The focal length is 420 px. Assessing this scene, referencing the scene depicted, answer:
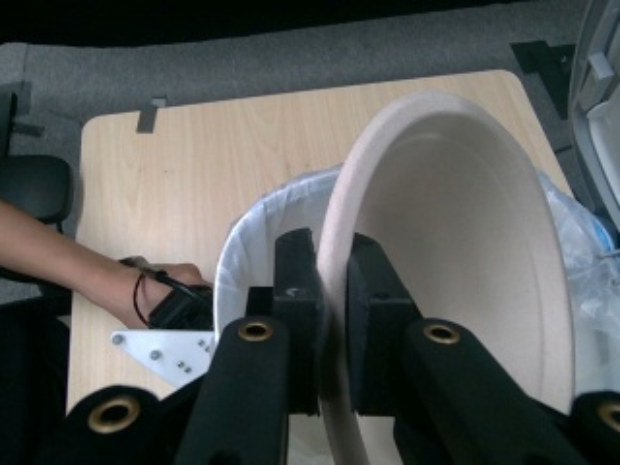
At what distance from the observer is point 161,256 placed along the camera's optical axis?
0.471 metres

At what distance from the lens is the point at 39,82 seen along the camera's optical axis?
4.460ft

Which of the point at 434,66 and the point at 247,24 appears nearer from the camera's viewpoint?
the point at 247,24

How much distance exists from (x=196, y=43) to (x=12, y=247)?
4.145 ft

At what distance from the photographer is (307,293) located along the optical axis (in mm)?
78

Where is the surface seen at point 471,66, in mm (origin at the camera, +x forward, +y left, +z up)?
(1461, -545, 561)

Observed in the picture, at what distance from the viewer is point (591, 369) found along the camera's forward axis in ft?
0.745

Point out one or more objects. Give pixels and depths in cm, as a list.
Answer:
- beige paper bowl [460,262]: 18.2 cm

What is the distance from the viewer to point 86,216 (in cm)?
48.5

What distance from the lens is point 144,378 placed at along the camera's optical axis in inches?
16.53

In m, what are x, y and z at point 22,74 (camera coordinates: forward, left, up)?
(1.368, 0.986, 0.542)

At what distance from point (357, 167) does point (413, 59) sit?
4.973ft

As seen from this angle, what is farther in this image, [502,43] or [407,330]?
[502,43]

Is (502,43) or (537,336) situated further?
(502,43)

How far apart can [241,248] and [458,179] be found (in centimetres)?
11.5

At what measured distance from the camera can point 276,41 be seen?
1.454 meters

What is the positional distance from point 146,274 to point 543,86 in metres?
1.553

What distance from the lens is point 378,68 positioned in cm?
143.1
